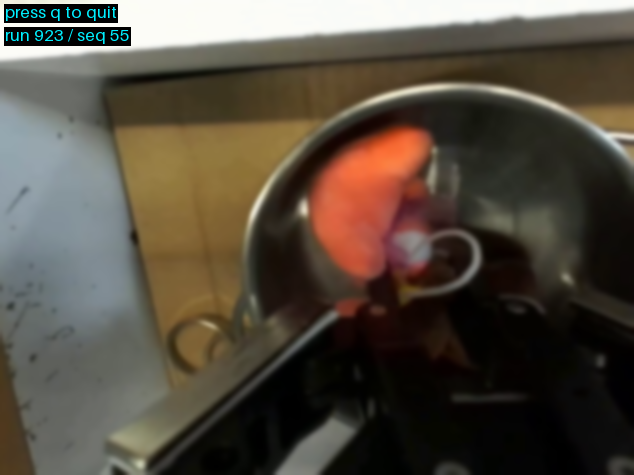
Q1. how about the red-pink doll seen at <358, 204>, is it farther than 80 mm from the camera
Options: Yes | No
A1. Yes

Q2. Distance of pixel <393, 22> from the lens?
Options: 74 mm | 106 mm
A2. 106 mm

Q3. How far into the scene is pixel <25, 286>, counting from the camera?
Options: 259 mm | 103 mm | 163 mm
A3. 163 mm

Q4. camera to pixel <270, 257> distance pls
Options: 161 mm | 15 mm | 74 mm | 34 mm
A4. 161 mm

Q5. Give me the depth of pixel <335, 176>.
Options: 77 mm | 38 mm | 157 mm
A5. 157 mm

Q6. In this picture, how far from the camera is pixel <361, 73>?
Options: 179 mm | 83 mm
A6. 179 mm

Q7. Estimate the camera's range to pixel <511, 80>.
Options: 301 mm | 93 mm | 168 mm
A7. 168 mm

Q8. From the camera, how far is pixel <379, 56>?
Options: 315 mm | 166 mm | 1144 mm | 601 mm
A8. 166 mm

